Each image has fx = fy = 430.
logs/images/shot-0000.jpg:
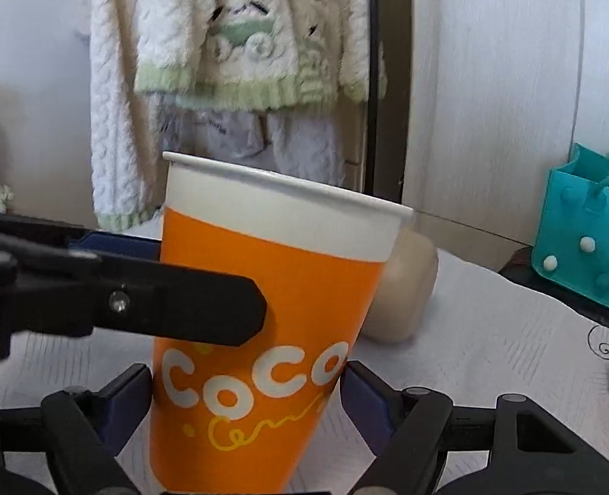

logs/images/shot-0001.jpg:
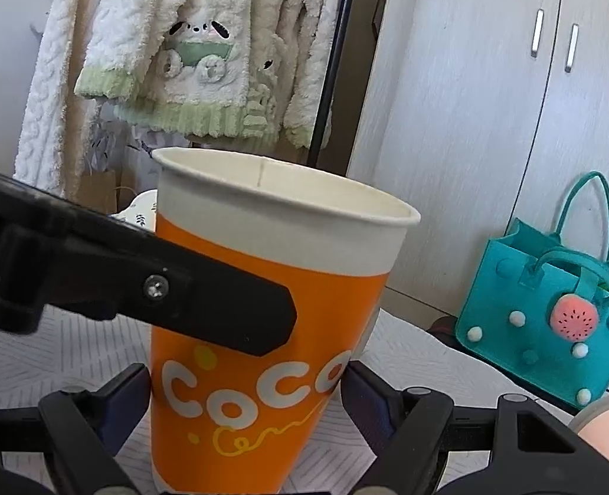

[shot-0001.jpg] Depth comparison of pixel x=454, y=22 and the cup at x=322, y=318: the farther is pixel x=454, y=22.
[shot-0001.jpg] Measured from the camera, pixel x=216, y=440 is 10.9 cm away.
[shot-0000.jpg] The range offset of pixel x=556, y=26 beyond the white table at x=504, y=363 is 36.8 cm.
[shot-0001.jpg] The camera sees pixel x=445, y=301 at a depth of 87.4 cm.
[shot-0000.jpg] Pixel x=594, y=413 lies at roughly 23.2 cm from the camera.
